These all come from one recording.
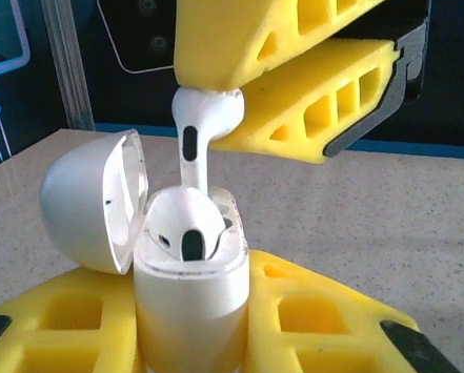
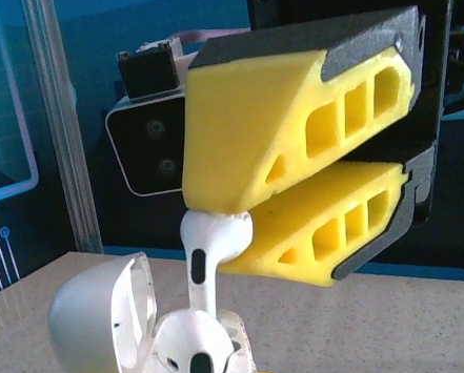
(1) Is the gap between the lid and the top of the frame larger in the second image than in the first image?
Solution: yes
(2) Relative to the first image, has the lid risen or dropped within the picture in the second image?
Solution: dropped
